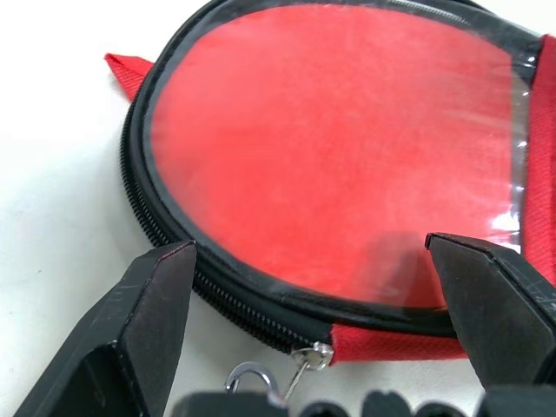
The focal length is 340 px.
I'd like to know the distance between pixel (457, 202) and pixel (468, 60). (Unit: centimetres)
approx 9cm
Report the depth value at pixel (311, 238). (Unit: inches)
About 4in.
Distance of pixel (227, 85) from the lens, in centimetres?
The depth is 14cm.
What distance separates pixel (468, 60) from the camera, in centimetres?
That's 16cm.
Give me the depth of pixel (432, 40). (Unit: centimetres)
Somewhere near 17cm.
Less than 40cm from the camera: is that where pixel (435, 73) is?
Yes.
